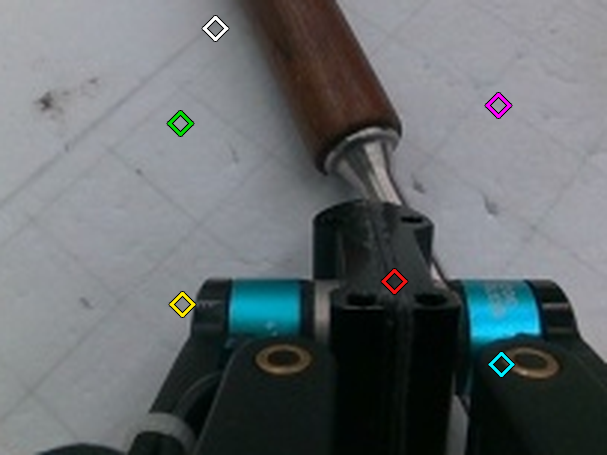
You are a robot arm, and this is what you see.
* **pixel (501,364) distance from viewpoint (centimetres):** 6.8
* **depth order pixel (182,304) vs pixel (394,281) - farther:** pixel (182,304)
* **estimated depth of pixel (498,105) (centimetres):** 13.2
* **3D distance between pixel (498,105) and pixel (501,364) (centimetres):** 7.8
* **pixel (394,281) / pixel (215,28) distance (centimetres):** 8.3
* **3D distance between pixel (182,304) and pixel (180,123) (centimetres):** 3.8
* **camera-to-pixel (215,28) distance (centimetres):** 13.9
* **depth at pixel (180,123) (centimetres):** 12.8
